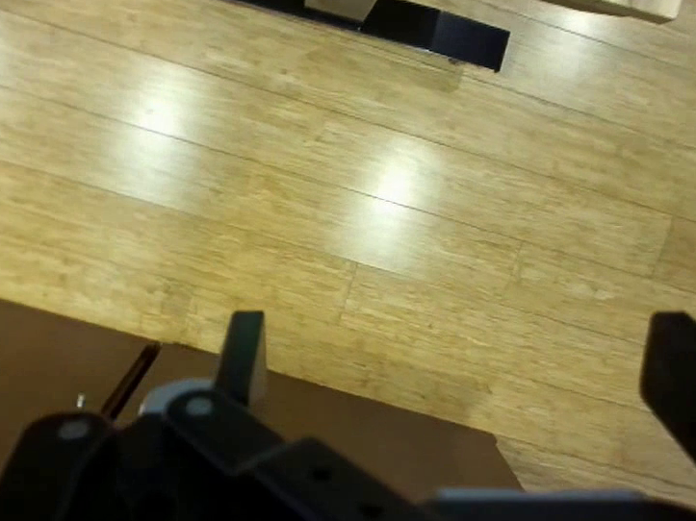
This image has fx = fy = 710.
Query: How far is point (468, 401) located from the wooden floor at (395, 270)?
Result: About 35 cm apart.
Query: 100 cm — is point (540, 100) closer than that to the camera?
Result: no
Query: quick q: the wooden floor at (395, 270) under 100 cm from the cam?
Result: no
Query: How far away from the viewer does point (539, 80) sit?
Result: It's 146 cm away.
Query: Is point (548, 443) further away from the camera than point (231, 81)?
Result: yes
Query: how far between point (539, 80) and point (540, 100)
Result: 4 cm
